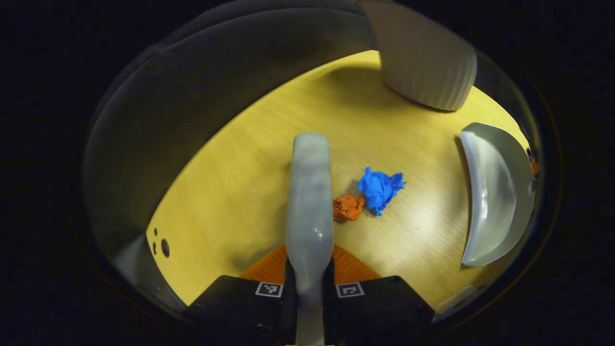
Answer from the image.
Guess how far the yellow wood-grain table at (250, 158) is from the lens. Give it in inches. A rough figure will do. 9 in
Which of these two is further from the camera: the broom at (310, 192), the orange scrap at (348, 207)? the orange scrap
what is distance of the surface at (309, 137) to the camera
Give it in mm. 142 mm
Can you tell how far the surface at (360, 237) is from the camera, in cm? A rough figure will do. 14 cm
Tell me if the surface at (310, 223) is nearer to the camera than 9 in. yep
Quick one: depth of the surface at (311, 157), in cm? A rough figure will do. 13 cm
